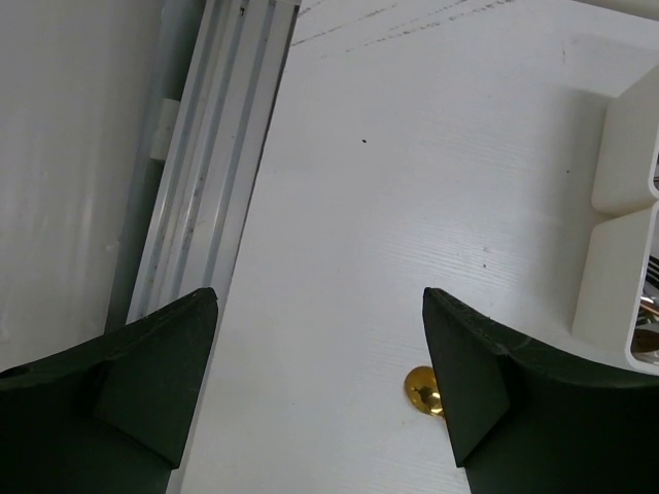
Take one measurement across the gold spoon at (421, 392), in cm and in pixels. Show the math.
True span ~ 4.7 cm
Edges: (416, 367), (427, 414)
Span in pixels = sqrt((427 - 416)**2 + (414 - 367)**2) = 48 px
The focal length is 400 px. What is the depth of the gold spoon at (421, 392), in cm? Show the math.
Distance = focal length * true span / span in pixels = 400 * 4.7 / 48 = 39.2 cm
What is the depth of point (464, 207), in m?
0.419
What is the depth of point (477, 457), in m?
0.094
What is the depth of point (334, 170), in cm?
41.8
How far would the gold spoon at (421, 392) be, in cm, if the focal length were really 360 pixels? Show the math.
Distance = focal length * true span / span in pixels = 360 * 4.7 / 48 = 35.2 cm
